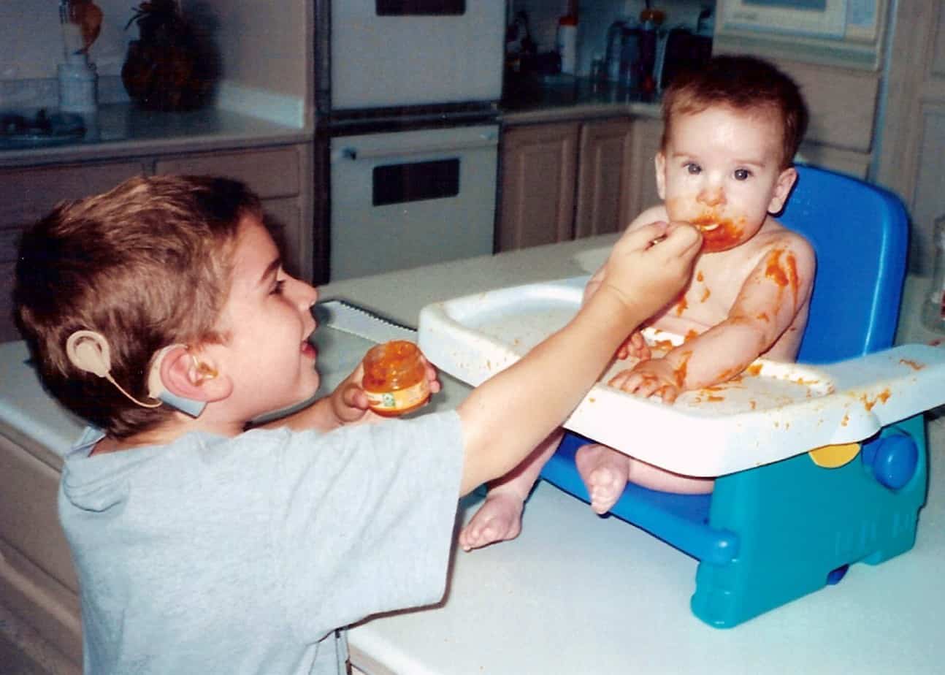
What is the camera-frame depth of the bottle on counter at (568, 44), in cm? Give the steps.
Edge pixels: (568, 13), (568, 75)
True span across the line of sight ≈ 25.9 cm
Apparent span = 75 - 13 = 62 px
Focal length ≈ 1050 px
Distance = focal length · true span / apparent span = 1050 · 25.9 / 62 = 438.6 cm
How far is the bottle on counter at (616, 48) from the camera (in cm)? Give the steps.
Edge pixels: (618, 20), (610, 81)
True span across the line of sight ≈ 25.8 cm
Apparent span = √((618 - 610)² + (81 - 20)²) = 62 px
Distance = focal length · true span / apparent span = 1050 · 25.8 / 62 = 436.9 cm
